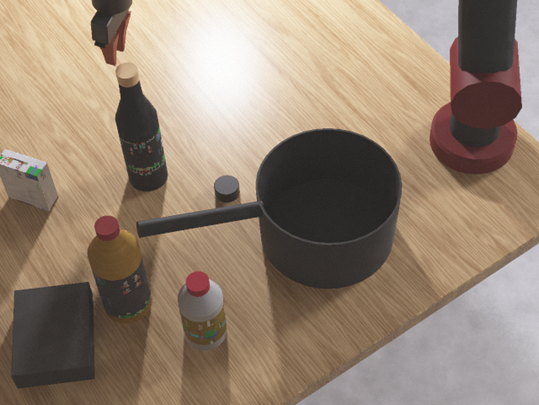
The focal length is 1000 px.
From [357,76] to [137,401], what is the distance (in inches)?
25.72

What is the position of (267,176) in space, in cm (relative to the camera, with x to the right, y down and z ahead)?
(-0.3, -3.7, 141.8)

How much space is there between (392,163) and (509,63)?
0.694 ft

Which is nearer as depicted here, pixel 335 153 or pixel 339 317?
pixel 339 317

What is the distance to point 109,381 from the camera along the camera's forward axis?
131.9cm

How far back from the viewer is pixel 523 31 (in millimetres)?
2967

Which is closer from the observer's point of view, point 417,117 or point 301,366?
point 301,366

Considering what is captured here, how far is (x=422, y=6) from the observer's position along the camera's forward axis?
3.044m

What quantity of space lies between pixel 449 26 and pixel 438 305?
176.1 centimetres

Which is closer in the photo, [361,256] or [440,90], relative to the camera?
[361,256]

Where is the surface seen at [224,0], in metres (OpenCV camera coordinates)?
(-0.079, -0.354, 1.749)

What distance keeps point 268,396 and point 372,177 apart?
0.362 metres

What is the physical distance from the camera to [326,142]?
1.437 m

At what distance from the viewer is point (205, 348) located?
4.396 ft

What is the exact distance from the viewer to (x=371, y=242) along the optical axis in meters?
1.327

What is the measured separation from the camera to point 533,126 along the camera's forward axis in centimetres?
274.8

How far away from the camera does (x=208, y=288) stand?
1259 millimetres
